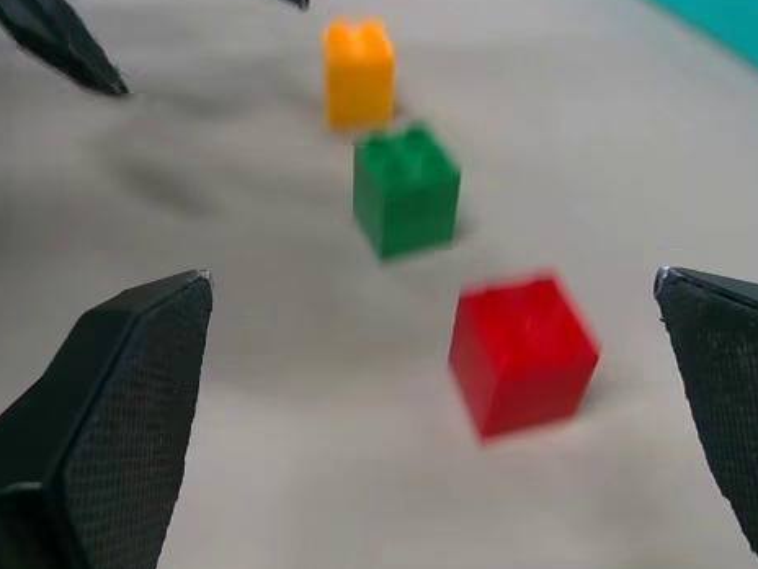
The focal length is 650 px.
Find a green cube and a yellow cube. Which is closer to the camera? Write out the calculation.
Green cube: at (405, 175), depth: about 21.9 cm
Yellow cube: at (358, 51), depth: about 28.1 cm
Compare the depths: 21.9 < 28.1
Closer: green cube
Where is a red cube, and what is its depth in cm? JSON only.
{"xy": [525, 350], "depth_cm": 16.6}
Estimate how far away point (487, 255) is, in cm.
24.8
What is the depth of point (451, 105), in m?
0.321
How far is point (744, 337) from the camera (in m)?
0.078
